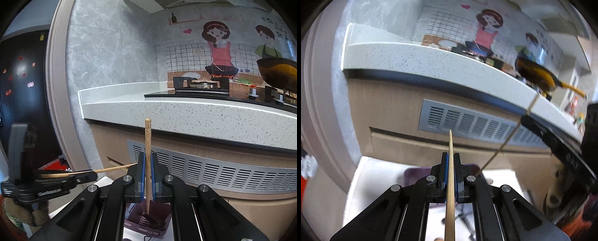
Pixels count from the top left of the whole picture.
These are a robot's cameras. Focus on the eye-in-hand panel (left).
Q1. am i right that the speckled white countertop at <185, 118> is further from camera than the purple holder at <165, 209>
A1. No.

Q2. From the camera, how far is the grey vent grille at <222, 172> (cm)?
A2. 17.8 centimetres.

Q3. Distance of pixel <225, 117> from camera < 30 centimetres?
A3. Yes.

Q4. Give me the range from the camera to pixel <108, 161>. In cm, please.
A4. 42.3 centimetres.

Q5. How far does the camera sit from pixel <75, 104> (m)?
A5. 0.339 metres.

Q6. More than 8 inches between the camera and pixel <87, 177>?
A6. No.

